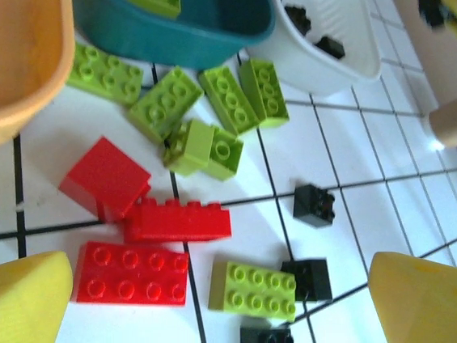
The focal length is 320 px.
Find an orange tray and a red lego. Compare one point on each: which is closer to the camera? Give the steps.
Orange tray: pixel (15, 10), depth ≈ 21.2 cm
Red lego: pixel (105, 183), depth ≈ 18.0 cm
Compare the depths: 18.0 < 21.2
Answer: red lego
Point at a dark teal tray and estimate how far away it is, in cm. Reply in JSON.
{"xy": [227, 15], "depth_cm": 31.2}
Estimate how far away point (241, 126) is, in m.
0.29
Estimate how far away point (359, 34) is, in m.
0.39
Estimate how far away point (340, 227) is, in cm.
32.6
